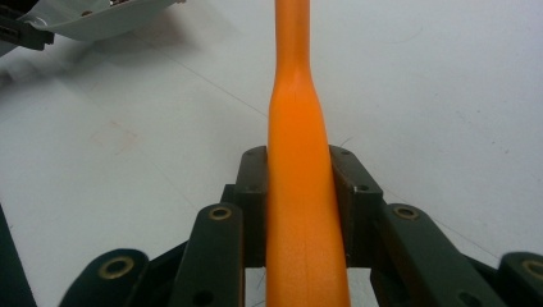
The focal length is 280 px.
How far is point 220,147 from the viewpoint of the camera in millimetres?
220

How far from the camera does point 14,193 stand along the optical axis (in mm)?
229

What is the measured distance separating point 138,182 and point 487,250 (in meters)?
0.230

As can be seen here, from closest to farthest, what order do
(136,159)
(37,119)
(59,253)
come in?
1. (59,253)
2. (136,159)
3. (37,119)

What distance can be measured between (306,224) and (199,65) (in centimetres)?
25.4

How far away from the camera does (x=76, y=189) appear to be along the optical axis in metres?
0.220

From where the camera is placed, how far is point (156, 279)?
0.063 m

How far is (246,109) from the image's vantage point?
0.240m

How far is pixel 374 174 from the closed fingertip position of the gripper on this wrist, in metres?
0.095

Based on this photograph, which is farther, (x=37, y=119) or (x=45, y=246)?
(x=37, y=119)

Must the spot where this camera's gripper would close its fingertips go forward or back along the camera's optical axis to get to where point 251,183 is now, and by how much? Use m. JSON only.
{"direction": "back", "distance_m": 0.031}

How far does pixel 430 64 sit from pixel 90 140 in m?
0.309

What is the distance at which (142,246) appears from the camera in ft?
0.598

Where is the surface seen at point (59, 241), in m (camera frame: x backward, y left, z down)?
(-0.195, 0.149, 0.062)

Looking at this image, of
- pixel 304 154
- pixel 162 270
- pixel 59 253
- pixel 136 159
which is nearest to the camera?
pixel 162 270

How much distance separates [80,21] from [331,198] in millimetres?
293

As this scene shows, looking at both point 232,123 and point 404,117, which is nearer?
point 404,117

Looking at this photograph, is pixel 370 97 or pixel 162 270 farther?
pixel 370 97

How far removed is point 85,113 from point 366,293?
0.294 metres

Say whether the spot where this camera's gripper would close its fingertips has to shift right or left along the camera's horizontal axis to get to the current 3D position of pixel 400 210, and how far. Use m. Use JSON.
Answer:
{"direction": "right", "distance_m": 0.025}

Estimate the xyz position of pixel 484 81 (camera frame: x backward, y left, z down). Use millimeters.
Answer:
(-216, -168, -57)

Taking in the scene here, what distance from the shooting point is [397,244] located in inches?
2.42

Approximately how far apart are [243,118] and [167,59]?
140 millimetres

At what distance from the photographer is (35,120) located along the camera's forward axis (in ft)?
0.931

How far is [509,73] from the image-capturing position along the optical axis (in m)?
0.216

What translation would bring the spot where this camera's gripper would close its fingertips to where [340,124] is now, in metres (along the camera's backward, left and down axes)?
(-0.102, -0.045, -0.031)

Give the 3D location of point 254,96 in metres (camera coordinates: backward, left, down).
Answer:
(-0.248, 0.014, -0.051)
